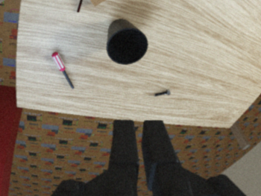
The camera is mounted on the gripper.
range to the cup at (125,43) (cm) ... 42.0
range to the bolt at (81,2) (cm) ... 33.9
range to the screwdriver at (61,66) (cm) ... 42.4
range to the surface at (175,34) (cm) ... 44.6
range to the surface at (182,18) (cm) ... 41.8
